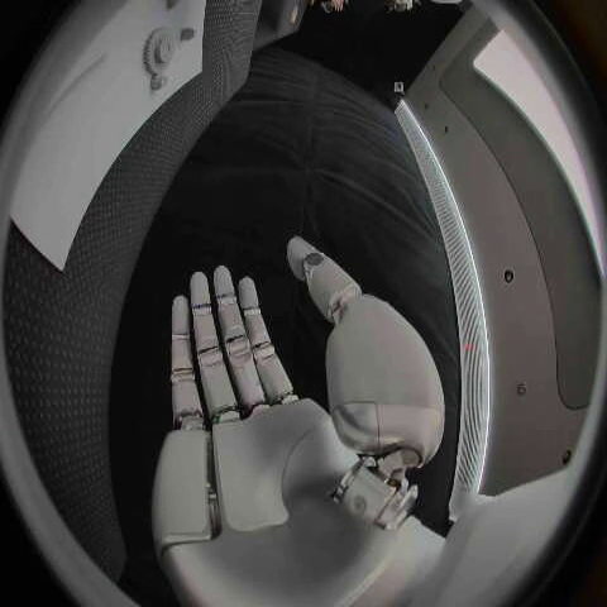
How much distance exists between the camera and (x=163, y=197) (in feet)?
0.834

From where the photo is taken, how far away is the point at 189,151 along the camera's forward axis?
0.960 ft
